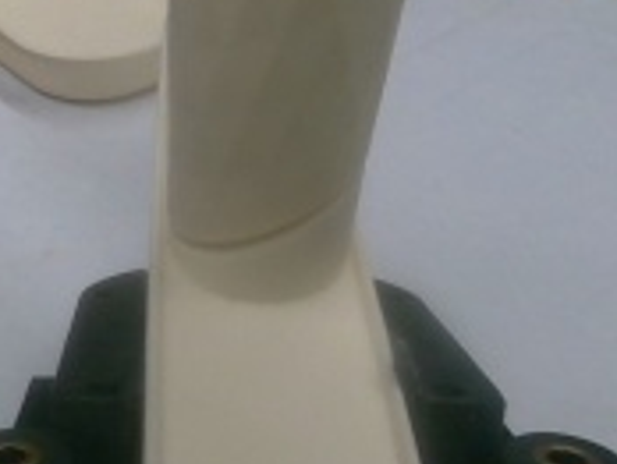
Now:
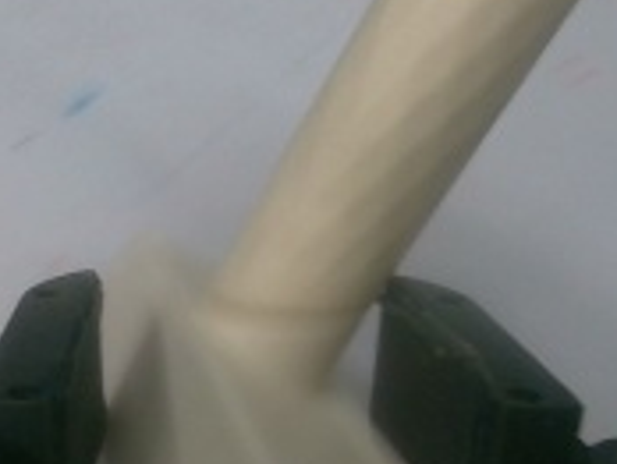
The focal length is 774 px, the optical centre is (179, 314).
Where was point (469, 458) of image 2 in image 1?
on the gripper
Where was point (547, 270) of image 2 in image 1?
out of view
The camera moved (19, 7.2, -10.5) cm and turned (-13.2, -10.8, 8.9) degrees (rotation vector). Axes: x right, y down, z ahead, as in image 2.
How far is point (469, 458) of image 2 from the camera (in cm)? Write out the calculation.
In image 1: it moves with the camera, so can't triangulate
Depth by eye ≈ 8.0 cm
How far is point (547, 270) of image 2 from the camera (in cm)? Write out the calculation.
In image 1: out of view, so can't triangulate
Depth by eye ≈ 17.7 cm
